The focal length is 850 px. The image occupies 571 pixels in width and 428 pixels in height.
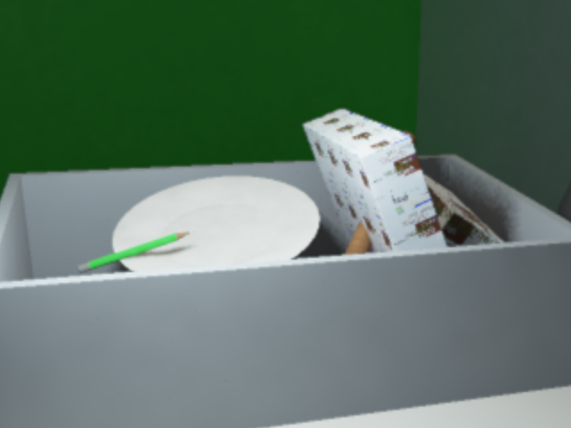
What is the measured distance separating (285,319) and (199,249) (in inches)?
9.12

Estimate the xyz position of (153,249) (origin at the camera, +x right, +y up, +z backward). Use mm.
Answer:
(-152, -42, -1010)

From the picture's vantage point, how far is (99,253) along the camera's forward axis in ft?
3.781

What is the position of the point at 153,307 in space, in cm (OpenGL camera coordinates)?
(-11.8, -8.4, -77.6)

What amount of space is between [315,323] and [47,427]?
26.0 cm

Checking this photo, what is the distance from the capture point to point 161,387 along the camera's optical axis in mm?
800

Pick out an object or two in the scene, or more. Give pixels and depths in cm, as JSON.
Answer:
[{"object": "plate", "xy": [219, 224], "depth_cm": 105.2}, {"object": "box", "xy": [374, 181], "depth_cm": 87.5}]

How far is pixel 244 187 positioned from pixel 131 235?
0.162m

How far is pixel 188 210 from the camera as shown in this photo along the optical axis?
1.087 meters

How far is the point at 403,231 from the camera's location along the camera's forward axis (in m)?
0.893

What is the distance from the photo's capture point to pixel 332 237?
1212 mm

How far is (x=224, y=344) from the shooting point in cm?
80.1

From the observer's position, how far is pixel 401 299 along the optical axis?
32.48 inches

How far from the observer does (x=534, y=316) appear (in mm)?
862
